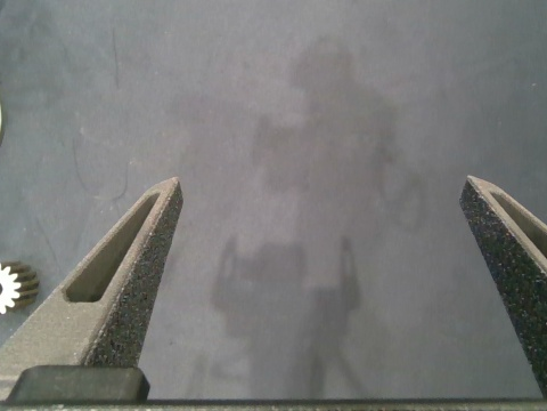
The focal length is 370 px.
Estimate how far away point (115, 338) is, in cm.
7.7
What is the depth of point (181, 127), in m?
0.340
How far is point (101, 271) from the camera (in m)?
0.088
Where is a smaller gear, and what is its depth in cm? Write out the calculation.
Location: (2, 289)
Edges: (0, 263), (4, 313)
Apparent size = sqrt((4 - 0)**2 + (313 - 263)**2) = 50 px
Actual size ~ 4.1 cm
Distance from the camera = focal length * actual size / apparent size = 370 * 4.1 / 50 = 30.3 cm
